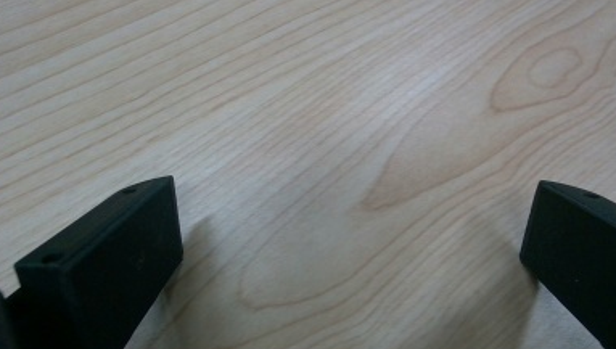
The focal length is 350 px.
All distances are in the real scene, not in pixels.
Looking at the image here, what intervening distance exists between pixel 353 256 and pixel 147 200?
5.4 centimetres

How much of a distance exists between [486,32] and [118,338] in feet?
0.487

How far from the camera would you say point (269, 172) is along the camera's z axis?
10.8 centimetres

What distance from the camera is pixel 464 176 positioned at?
0.105 m

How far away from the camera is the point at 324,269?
95mm

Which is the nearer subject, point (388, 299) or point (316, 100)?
point (388, 299)

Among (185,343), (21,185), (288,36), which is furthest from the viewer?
(288,36)

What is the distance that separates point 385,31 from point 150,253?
11.1 cm

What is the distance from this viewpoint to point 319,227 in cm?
10.0

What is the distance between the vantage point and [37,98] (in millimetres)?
122

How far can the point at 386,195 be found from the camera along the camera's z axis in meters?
0.103

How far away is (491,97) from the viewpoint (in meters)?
0.118

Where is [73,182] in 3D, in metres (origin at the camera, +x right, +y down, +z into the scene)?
(-0.072, 0.002, 0.108)

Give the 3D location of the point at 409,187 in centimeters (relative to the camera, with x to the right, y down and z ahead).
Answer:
(3.1, 0.4, 10.4)

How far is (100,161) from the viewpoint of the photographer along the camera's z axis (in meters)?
0.111

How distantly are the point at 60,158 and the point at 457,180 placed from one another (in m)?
0.124

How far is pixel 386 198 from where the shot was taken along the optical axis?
103 mm

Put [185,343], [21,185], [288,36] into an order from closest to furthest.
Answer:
[185,343], [21,185], [288,36]

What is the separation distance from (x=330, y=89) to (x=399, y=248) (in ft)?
0.192

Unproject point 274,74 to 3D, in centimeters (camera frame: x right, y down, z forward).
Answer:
(-1.2, -3.5, 12.4)

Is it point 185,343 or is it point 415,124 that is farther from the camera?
point 415,124

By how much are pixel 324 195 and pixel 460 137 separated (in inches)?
1.91

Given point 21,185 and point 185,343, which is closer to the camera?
point 185,343
